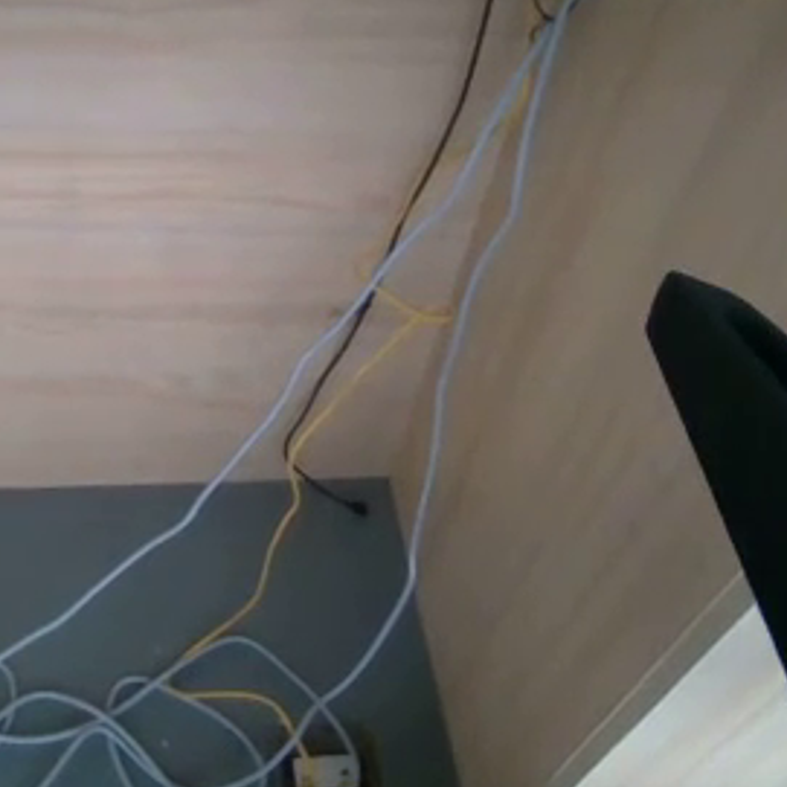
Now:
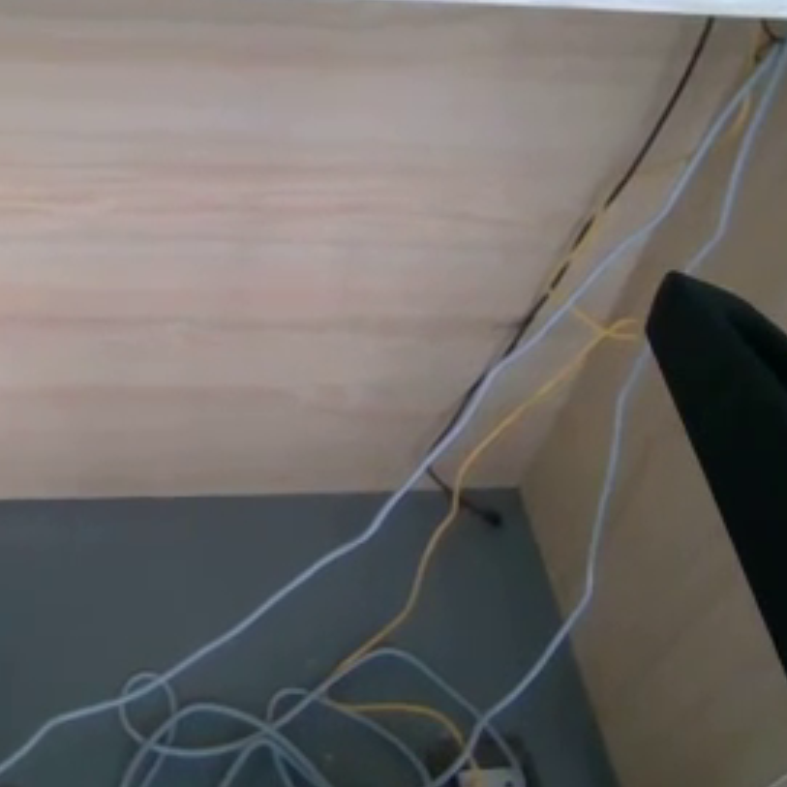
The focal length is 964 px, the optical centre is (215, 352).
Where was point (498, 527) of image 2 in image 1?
[363, 516]
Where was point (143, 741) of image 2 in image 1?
out of view
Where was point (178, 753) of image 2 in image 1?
[13, 740]
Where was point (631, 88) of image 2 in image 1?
[424, 71]
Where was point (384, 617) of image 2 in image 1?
[232, 604]
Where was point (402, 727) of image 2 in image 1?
[239, 715]
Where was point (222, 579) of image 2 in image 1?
[72, 566]
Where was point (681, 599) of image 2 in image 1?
[498, 585]
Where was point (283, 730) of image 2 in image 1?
[119, 717]
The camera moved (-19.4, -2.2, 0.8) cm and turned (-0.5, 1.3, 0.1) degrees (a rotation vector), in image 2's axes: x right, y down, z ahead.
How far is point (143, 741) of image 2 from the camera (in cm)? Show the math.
Match in image 1: out of view, so can't triangulate
Estimated depth ≈ 98.1 cm
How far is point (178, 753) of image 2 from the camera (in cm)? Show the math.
Match in image 1: (13, 740)
Lens distortion: small
Without the rotation = (13, 740) rotated by (0.5, -1.3, -0.1) degrees = (-9, 733)
Shift in x = -9 - 178 = -187 px
Pixels from centre = -9 - 215 = -224 px
Depth = (focal length × move right - pixels from centre × move ahead) / shift = (964 × (-19.4) - (-224) × 0.8) / (-187) = (-18701.6 - (-179.2)) / (-187) = -18522.4 / (-187) = 99.1 cm
